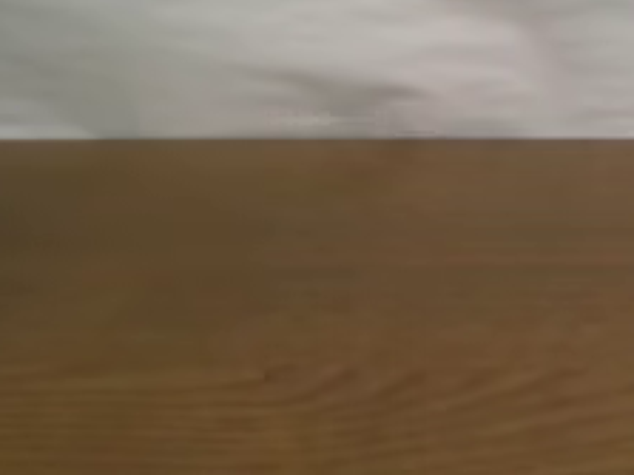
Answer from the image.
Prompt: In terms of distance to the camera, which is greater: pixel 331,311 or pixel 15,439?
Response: pixel 331,311

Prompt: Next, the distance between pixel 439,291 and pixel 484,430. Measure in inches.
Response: 4.3 in

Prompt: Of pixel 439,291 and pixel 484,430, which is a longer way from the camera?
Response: pixel 439,291

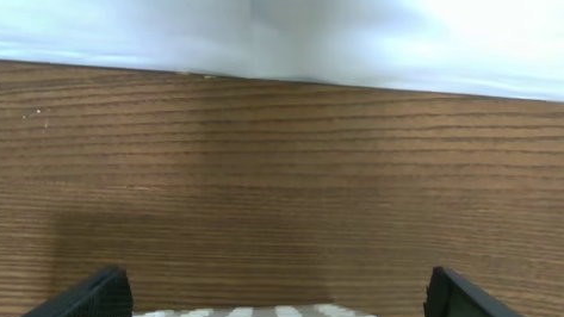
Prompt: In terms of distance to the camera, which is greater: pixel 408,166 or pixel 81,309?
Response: pixel 408,166

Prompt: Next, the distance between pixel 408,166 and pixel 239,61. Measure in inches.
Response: 5.4 in

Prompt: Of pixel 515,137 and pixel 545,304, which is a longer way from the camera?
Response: pixel 515,137

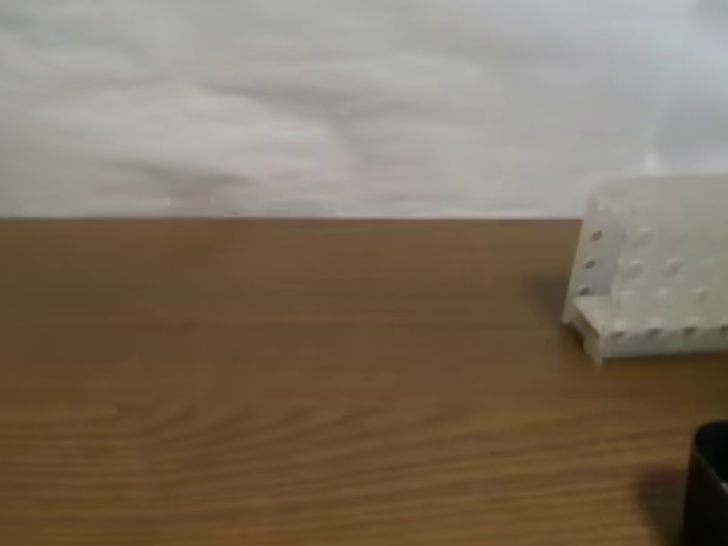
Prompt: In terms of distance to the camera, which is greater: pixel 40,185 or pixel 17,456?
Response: pixel 40,185

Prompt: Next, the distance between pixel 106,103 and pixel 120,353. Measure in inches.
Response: 9.6 in

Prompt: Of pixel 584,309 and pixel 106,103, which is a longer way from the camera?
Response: pixel 106,103

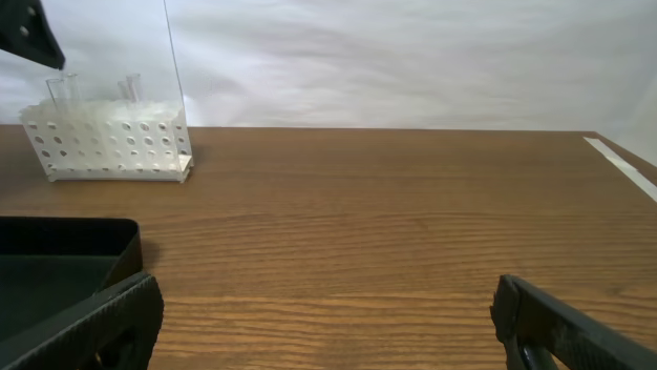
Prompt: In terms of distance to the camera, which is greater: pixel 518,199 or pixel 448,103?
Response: pixel 448,103

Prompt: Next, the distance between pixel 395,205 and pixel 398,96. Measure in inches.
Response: 10.1 in

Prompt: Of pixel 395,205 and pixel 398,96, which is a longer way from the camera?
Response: pixel 398,96

